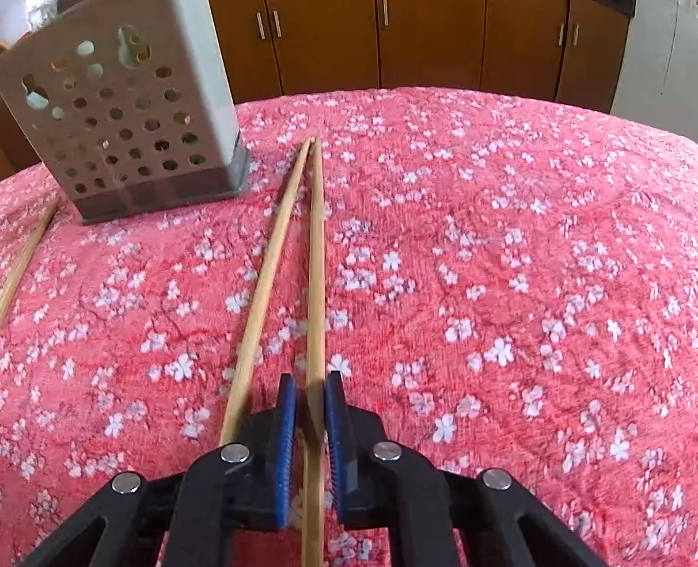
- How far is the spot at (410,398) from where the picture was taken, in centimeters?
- Approx. 13 centimeters.
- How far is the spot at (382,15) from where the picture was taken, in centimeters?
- Approx. 101 centimeters.
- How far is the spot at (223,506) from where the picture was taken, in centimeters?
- Approx. 6 centimeters.
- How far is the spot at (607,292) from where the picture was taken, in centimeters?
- Approx. 15 centimeters.
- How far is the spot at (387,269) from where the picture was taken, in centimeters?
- Approx. 17 centimeters.
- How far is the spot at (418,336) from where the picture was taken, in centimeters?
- Approx. 14 centimeters.
